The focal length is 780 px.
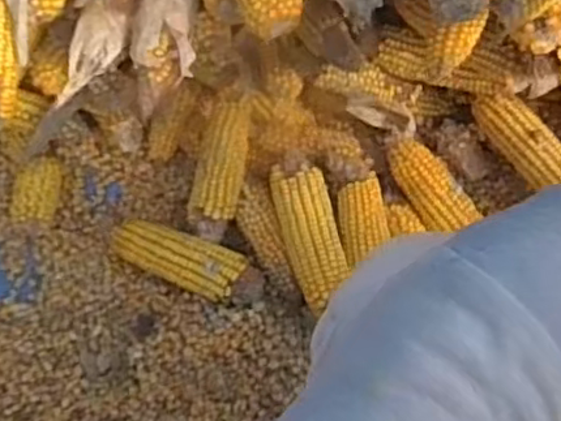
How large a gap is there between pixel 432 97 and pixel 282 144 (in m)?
0.171

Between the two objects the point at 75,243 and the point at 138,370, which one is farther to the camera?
the point at 75,243

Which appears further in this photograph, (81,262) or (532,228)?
(81,262)

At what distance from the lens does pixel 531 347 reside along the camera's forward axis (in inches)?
11.74

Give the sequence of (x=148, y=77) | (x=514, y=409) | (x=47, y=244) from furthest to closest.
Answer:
(x=47, y=244) → (x=148, y=77) → (x=514, y=409)

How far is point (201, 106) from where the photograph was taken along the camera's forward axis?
91.2 cm

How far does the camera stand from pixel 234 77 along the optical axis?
0.820 m

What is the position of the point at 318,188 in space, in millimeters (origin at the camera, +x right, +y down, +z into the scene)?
(40, -23, 801)

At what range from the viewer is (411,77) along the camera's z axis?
2.655ft

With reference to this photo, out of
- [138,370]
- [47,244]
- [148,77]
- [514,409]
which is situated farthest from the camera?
[47,244]

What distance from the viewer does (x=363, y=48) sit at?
0.820 meters

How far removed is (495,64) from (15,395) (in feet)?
1.873

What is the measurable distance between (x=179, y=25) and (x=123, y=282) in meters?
0.287

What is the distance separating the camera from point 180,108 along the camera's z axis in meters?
0.899

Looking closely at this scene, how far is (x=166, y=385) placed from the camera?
77.9 centimetres

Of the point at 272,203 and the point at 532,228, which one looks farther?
the point at 272,203

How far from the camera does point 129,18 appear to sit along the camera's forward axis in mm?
724

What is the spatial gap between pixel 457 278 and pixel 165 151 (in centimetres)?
61.6

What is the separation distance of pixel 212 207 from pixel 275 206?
0.067m

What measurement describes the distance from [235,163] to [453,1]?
35.2 cm

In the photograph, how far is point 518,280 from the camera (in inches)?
12.10

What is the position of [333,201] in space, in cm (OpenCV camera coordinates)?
(5.5, -0.9, 80.7)

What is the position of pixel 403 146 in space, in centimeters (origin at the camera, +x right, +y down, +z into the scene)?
(12.6, -6.5, 79.7)
